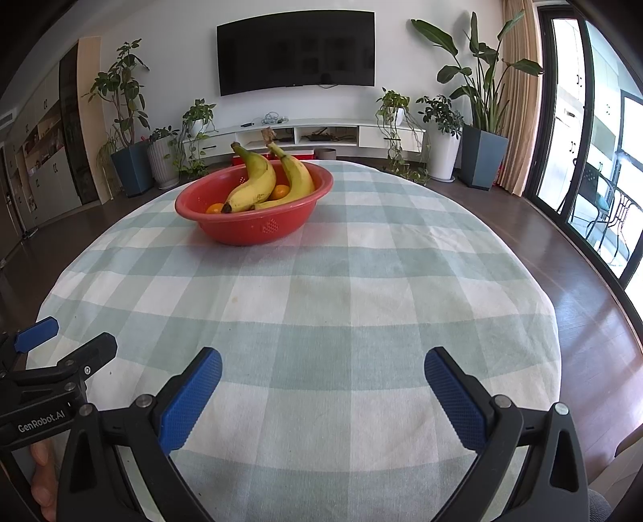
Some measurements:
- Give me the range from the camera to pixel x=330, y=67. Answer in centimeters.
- 148.3 centimeters
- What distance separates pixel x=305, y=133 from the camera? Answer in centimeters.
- 185.7 centimeters
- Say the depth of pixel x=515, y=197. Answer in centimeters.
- 176.7 centimeters
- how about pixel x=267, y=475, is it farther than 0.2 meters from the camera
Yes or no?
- no
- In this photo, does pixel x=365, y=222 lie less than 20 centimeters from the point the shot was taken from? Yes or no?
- no
